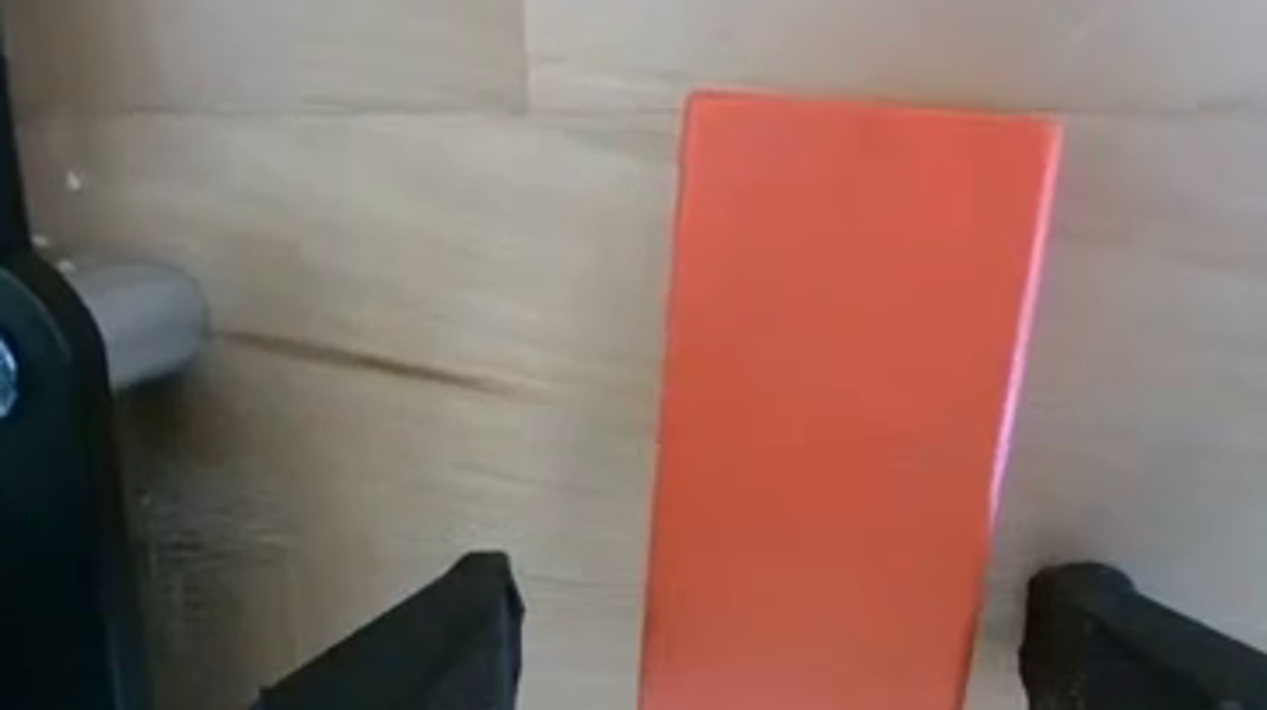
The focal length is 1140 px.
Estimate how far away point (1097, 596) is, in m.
0.092
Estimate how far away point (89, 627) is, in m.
0.101
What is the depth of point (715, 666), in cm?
10.0
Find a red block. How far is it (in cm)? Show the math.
Location: (848, 456)
Endpoints: (660, 435), (1005, 468)
Size in pixels = sqrt((1005 - 660)**2 + (468 - 435)**2) = 347 px
Physical size ~ 2.8 cm
Depth = focal length * physical size / size in pixels = 1140 * 2.8 / 347 = 9.2 cm
